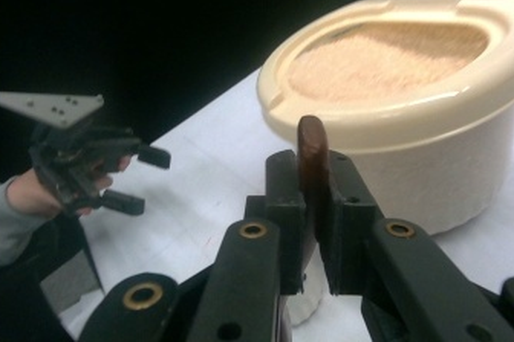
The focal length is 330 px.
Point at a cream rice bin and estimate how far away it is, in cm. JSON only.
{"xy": [413, 67], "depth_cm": 25.8}
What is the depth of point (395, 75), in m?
0.25
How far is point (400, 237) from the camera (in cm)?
6.9
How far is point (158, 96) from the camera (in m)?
1.20
